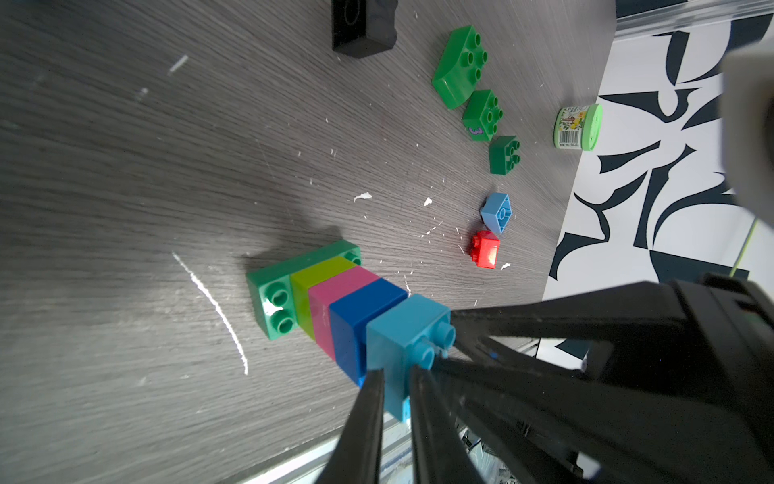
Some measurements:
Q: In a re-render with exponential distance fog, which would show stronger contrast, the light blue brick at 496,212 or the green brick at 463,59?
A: The green brick
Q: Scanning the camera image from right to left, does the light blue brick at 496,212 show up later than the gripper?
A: No
